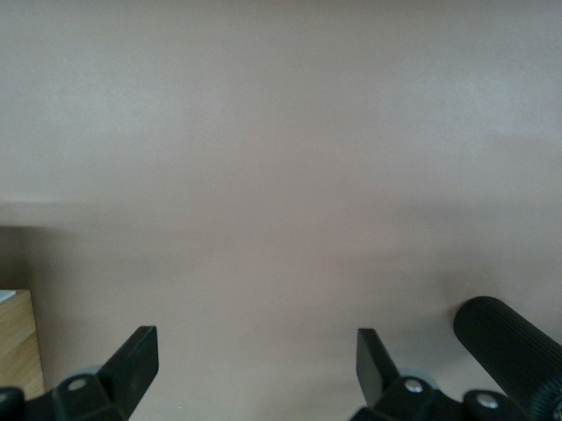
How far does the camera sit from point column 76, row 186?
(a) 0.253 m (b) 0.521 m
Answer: (b)
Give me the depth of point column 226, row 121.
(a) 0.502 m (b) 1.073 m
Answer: (a)
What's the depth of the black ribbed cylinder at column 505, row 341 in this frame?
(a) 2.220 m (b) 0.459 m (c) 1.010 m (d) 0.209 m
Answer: (b)
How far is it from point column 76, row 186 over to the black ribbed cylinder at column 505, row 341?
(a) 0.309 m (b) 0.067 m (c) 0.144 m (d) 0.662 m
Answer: (d)
